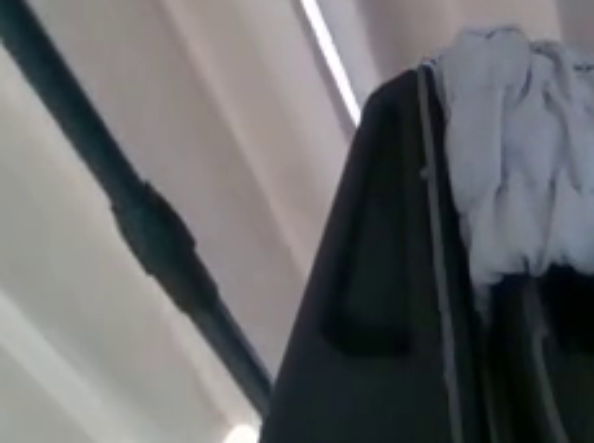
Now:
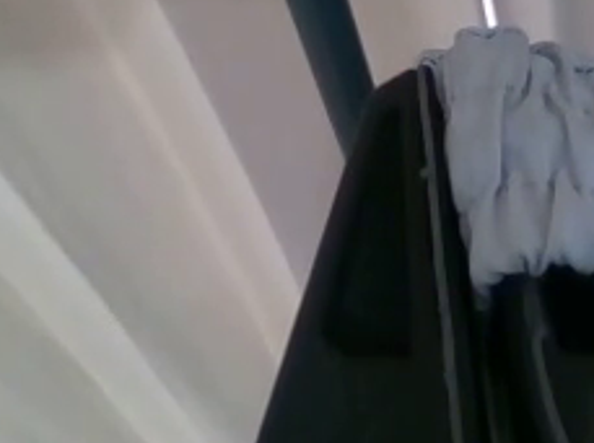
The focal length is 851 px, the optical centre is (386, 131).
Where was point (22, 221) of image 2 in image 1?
out of view
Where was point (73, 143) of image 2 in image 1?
out of view
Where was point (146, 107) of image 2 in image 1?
out of view
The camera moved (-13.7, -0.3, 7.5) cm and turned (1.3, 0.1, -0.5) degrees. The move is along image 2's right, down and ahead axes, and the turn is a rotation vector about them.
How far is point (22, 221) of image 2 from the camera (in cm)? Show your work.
In image 1: out of view, so can't triangulate
Depth ≈ 63.0 cm
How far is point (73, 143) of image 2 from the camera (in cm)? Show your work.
In image 1: out of view, so can't triangulate
Depth ≈ 59.0 cm
